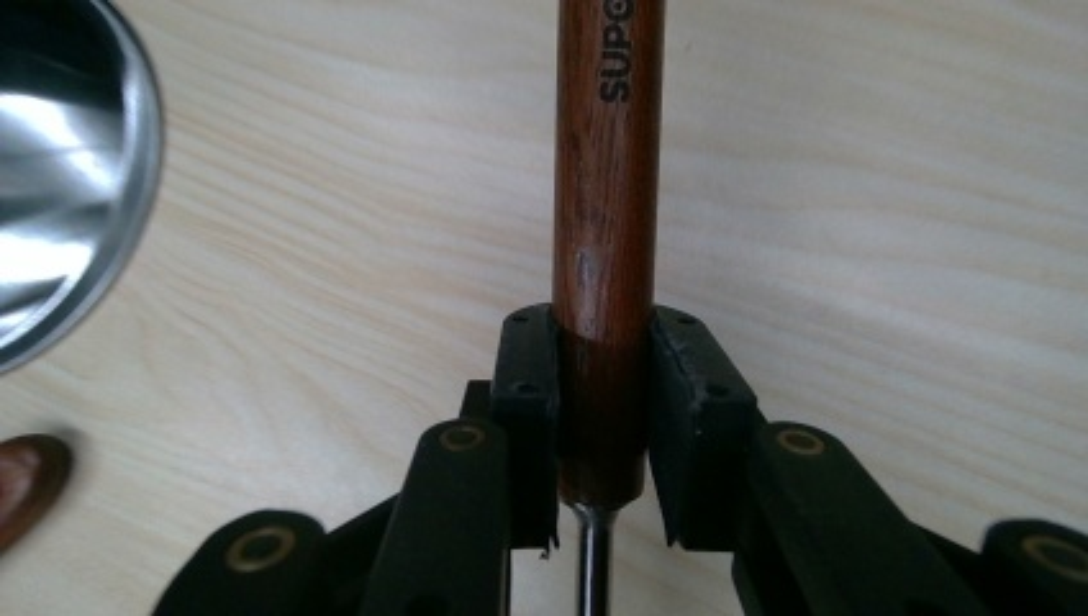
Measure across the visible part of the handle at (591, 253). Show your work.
Real size ≈ 1.5 cm
Edges: (556, 253), (653, 255)
Apparent size = √((653 - 556)² + (255 - 253)²) = 97 px
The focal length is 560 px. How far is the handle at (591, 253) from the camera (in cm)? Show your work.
Depth = focal length × real size / apparent size = 560 × 1.5 / 97 = 8.7 cm
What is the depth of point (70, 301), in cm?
17.1
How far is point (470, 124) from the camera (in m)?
0.162
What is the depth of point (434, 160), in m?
0.163
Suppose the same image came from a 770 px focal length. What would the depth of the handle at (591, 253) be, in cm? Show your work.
Depth = focal length × real size / apparent size = 770 × 1.5 / 97 = 11.9 cm
